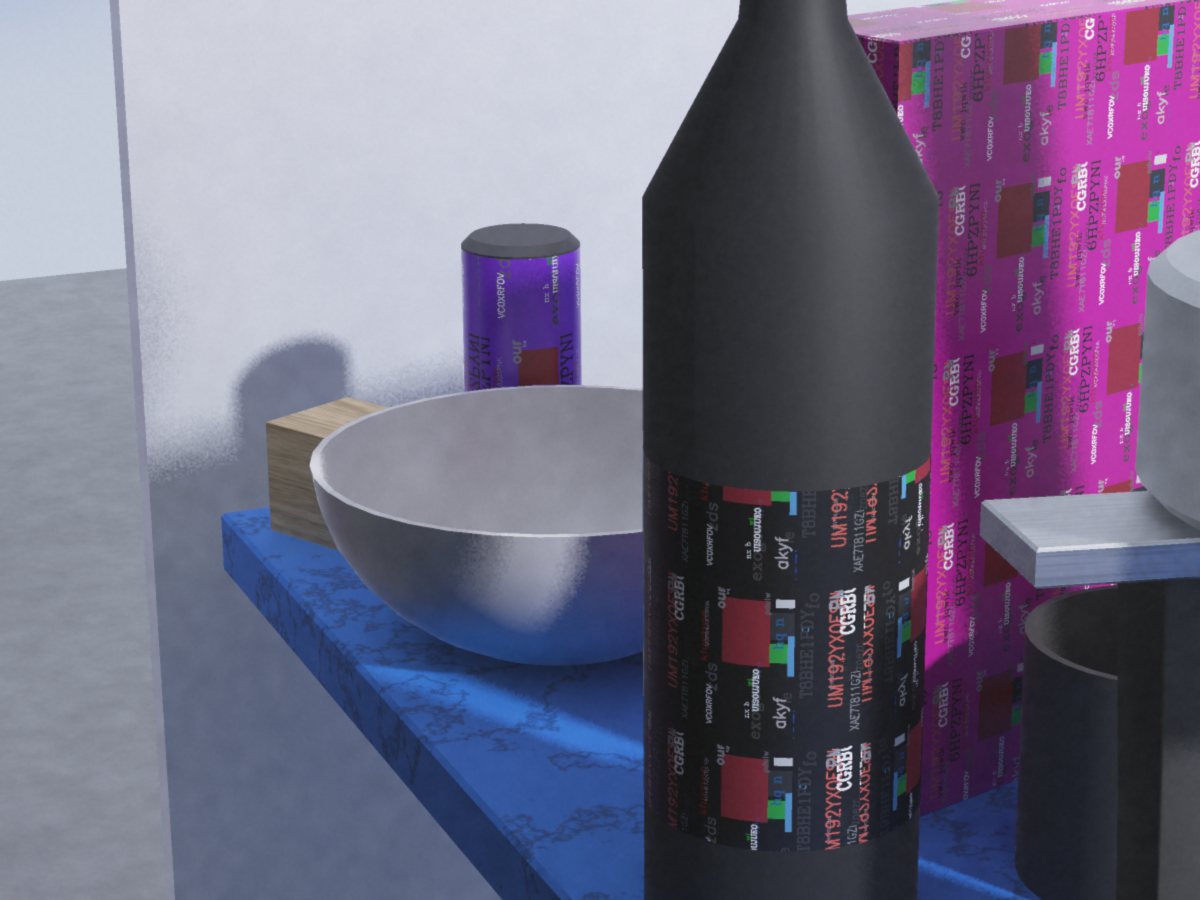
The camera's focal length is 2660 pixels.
pixel x=167, y=202/pixel x=968, y=697 closer to camera: Pixel x=968, y=697.
the bowl at x=498, y=487/pixel x=1068, y=522 closer to camera: Pixel x=1068, y=522.
pixel x=739, y=500/pixel x=624, y=142 closer to camera: Pixel x=739, y=500.
pixel x=896, y=237/pixel x=969, y=443 closer to camera: Pixel x=896, y=237.
distance pixel x=167, y=202 to pixel x=969, y=443: 53.3 centimeters.
Euclidean pixel x=624, y=142–the bowl at x=498, y=487: 28.4 centimeters.
